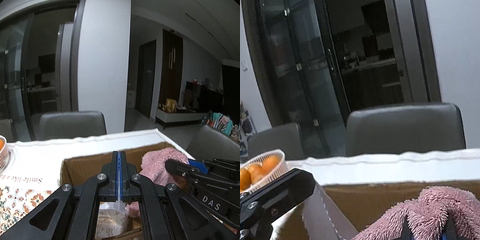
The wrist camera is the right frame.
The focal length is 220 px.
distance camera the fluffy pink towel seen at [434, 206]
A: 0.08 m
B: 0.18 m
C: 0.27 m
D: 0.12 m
D: 0.12 m
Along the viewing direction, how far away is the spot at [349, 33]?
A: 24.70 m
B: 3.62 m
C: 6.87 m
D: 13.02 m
B: 3.62 m
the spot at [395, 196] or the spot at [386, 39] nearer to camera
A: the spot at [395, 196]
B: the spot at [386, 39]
A: the spot at [395, 196]
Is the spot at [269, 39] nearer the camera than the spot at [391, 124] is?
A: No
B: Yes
A: No
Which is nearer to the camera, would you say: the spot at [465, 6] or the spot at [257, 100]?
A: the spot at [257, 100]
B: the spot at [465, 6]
B: the spot at [465, 6]
